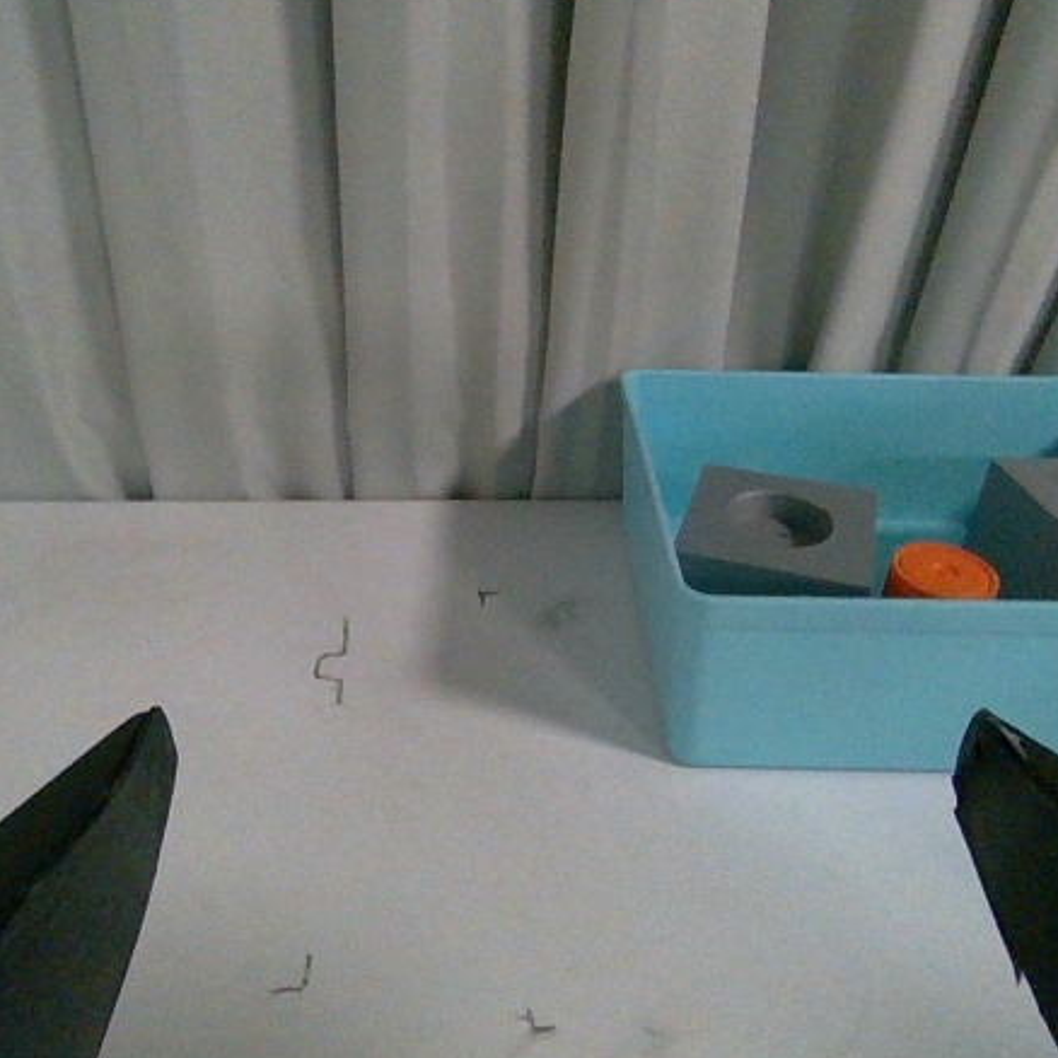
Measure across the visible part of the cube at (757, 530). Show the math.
Real span ≈ 9.3 cm
Opposite edges: (680, 529), (873, 533)
Span in the image = √((873 − 680)² + (533 − 529)²) = 193 px
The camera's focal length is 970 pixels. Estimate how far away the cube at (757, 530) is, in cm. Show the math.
Distance from the camera = focal length × real span ÷ span in the image = 970 × 9.3 ÷ 193 = 46.7 cm
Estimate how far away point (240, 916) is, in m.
0.383
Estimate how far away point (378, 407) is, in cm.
60.8
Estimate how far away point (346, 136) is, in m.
0.513
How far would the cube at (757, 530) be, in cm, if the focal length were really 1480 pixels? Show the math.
Distance from the camera = focal length × real span ÷ span in the image = 1480 × 9.3 ÷ 193 = 71.3 cm
